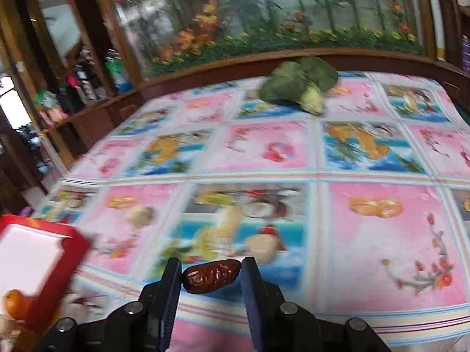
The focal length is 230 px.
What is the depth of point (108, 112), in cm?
131.6
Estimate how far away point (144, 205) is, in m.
0.240
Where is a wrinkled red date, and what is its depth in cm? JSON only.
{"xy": [208, 277], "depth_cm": 11.5}
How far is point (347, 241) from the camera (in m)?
0.155
